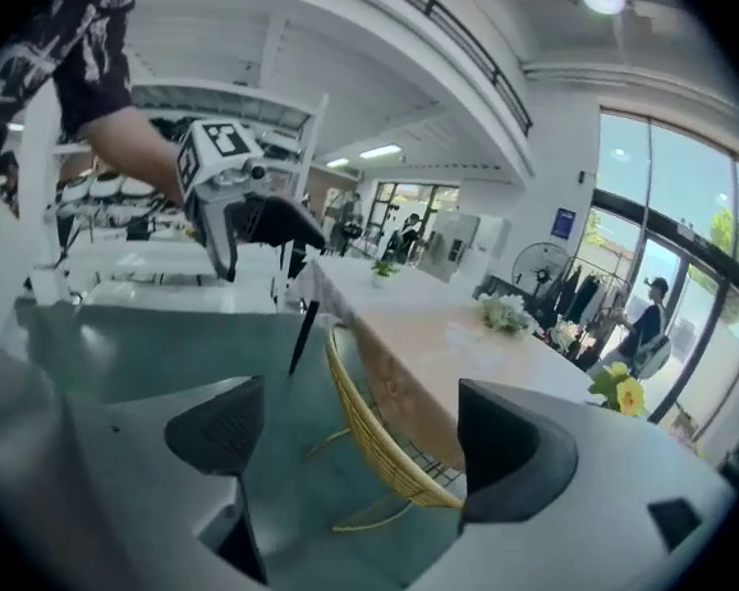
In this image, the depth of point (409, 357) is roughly 1.2 feet.
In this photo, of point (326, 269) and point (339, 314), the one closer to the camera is point (339, 314).
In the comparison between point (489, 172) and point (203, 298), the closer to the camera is point (203, 298).
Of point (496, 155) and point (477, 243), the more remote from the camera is point (477, 243).
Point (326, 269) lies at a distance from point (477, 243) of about 9.5 feet.
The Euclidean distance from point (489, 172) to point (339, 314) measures 11.4 feet.
